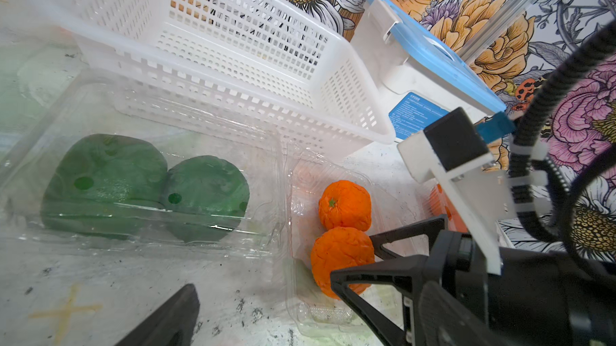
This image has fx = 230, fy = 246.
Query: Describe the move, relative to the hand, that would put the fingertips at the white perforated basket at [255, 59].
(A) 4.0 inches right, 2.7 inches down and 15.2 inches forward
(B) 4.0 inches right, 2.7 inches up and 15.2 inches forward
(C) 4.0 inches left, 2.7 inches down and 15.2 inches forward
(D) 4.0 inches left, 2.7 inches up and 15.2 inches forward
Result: D
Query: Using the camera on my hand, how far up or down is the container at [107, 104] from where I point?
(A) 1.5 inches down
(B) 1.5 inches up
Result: B
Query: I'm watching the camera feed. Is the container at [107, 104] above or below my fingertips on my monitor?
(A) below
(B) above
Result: B
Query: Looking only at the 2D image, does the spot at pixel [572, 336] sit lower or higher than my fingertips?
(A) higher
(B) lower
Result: B
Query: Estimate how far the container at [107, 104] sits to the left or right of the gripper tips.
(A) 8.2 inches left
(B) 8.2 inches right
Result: A
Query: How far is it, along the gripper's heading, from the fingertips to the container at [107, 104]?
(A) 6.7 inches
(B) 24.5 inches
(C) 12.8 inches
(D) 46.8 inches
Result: A
